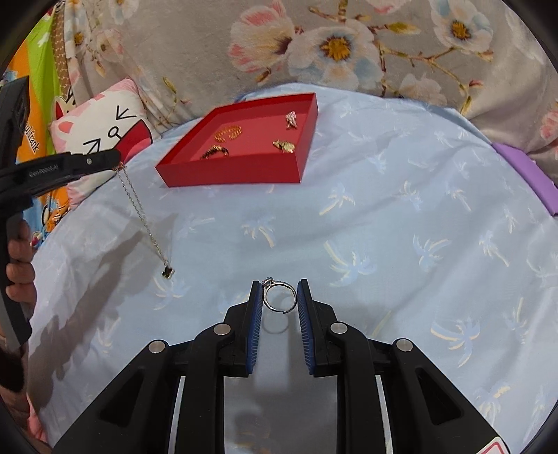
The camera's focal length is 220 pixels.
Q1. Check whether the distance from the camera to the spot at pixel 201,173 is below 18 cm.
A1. no

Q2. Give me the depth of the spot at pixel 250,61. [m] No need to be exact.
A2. ~0.41 m

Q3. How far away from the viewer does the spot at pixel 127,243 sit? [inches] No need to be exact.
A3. ~10 in

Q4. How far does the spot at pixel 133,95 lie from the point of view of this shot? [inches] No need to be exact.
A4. ~19 in

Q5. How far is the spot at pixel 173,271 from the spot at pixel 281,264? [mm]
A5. ~115 mm

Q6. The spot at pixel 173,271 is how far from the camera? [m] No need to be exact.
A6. ~0.21 m

